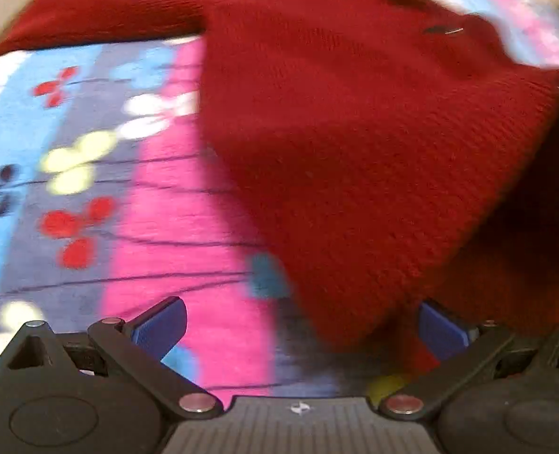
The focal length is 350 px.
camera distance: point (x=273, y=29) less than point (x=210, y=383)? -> no
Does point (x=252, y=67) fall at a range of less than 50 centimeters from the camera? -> yes
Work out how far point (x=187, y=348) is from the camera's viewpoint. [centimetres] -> It's about 20.9 centimeters away.
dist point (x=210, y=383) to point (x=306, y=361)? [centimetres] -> My estimate is 6.3 centimeters.
